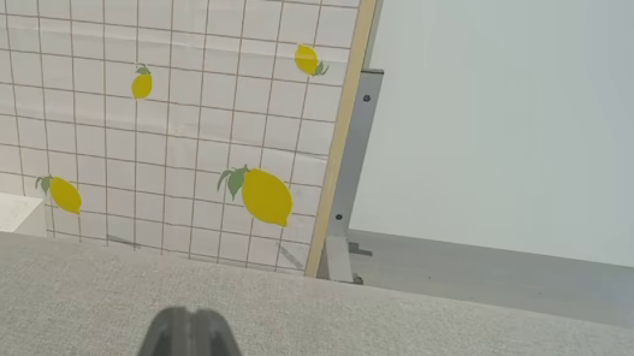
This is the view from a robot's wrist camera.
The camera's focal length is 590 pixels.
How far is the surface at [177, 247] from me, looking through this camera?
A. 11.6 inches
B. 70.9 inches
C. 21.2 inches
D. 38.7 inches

D

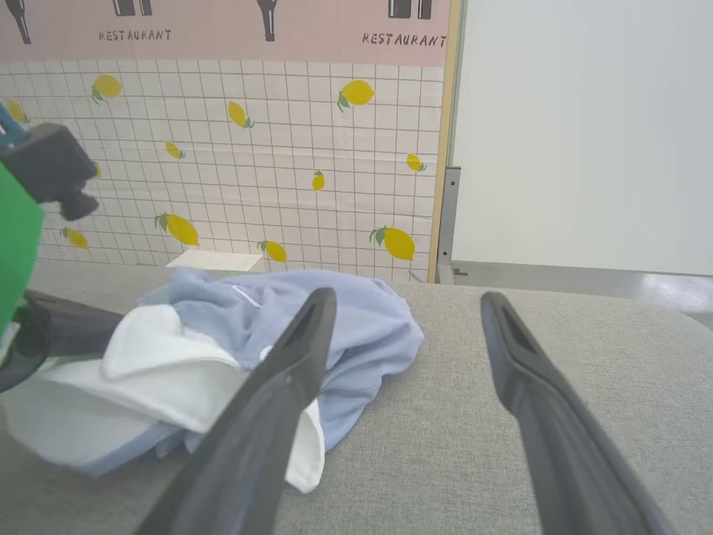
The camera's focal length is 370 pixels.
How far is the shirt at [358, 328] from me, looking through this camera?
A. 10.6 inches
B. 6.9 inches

A

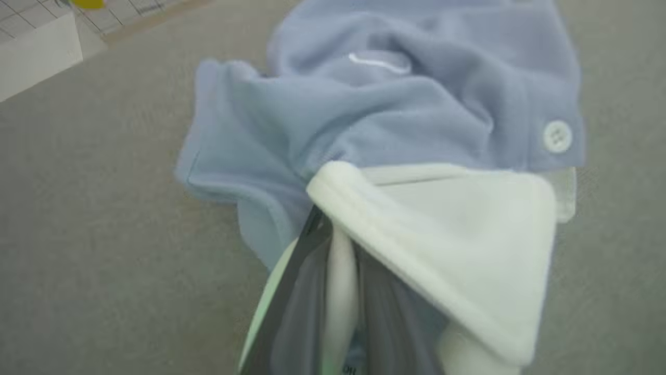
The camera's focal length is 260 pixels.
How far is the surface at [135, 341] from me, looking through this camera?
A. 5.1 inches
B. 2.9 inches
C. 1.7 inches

A

